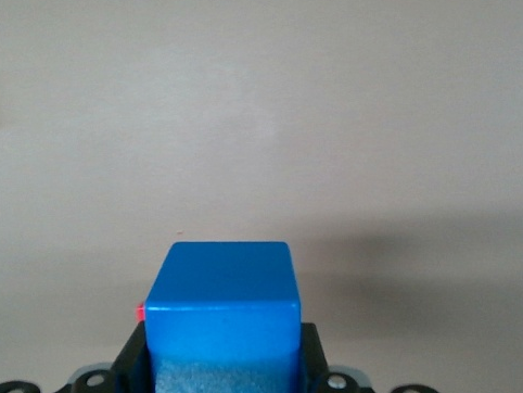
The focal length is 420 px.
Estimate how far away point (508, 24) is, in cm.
32.9
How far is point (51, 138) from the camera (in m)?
0.379
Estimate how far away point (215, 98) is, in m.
0.360
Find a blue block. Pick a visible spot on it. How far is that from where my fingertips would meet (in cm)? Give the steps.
Where the fingertips would meet: at (230, 346), depth ≈ 16.4 cm
Blue block: at (222, 306), depth ≈ 13.0 cm
Forward = object depth - fingertip depth = 13.0 - 16.4 = -3.4 cm
Right of the fingertips ≈ 0.0 cm
Down from the fingertips ≈ -2.5 cm
Distance = sqrt(forward^2 + right^2 + down^2) = sqrt((-3.4)^2 + 0.0^2 + (-2.5)^2) = 4.2 cm
